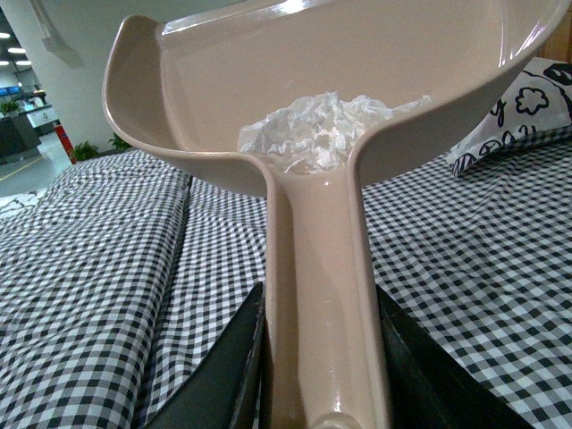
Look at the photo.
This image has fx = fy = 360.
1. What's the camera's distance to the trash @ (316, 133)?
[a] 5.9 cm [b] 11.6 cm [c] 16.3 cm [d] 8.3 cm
c
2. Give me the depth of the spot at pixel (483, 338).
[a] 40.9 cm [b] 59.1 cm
a
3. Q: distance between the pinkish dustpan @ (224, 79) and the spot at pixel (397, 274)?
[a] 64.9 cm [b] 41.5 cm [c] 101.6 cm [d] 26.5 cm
b
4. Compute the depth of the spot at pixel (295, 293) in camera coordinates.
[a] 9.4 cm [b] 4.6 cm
a
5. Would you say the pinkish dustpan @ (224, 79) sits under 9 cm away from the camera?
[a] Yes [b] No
b
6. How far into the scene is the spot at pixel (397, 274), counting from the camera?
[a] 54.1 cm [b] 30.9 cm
a
